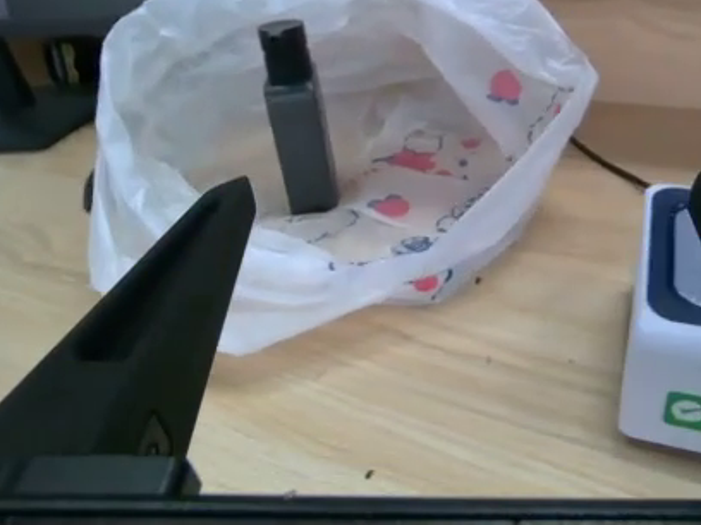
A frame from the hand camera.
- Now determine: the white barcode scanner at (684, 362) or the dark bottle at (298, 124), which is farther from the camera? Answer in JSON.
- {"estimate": "dark bottle"}
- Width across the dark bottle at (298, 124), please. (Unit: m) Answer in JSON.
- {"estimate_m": 0.036}
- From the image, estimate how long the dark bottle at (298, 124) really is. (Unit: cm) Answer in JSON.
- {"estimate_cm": 13.4}
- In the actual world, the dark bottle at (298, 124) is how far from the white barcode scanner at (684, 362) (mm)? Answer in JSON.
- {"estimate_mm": 280}
